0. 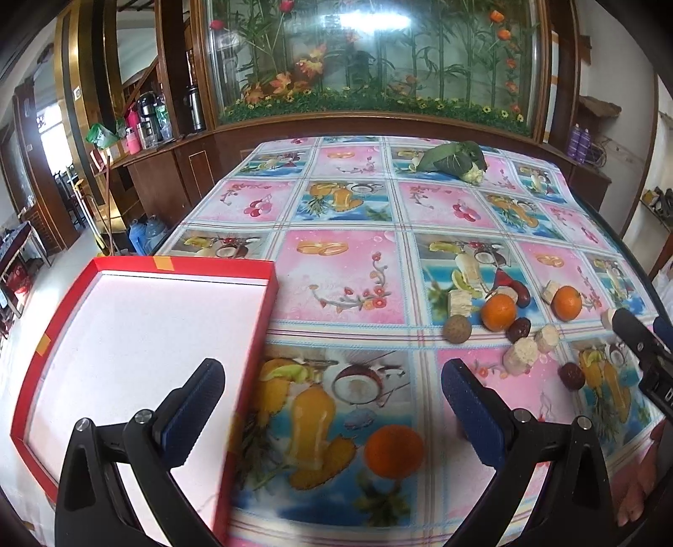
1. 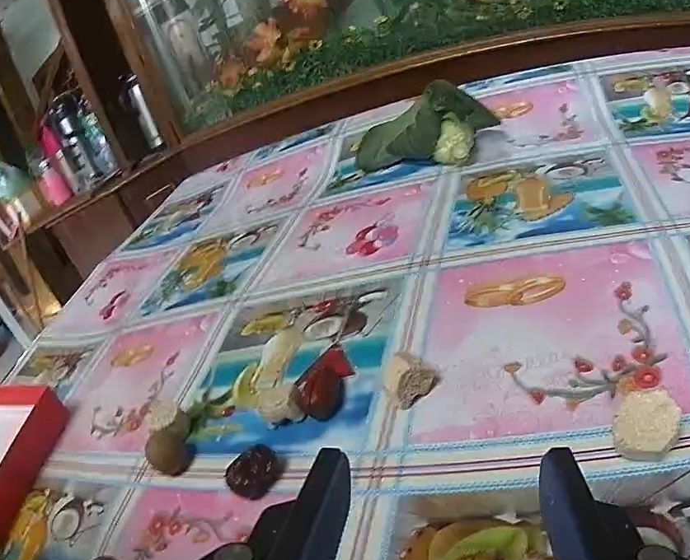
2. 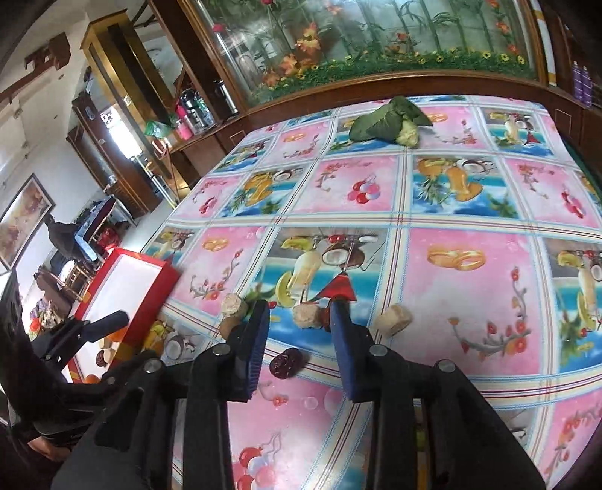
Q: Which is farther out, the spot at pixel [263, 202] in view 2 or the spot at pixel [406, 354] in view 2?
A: I'd go with the spot at pixel [263, 202] in view 2.
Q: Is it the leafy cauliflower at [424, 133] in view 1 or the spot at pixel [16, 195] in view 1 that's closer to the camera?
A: The leafy cauliflower at [424, 133] in view 1 is in front.
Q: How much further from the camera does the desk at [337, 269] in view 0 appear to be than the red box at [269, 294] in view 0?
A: 5.1 cm.
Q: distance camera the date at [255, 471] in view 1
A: About 20.4 cm.
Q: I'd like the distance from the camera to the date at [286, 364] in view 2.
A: I'd estimate 14.7 cm.
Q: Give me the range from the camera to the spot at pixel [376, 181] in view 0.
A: Looks like 39.0 cm.
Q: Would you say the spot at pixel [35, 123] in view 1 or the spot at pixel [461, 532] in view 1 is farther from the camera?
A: The spot at pixel [35, 123] in view 1 is more distant.
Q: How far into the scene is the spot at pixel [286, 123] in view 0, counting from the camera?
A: Somewhere near 106.2 cm.
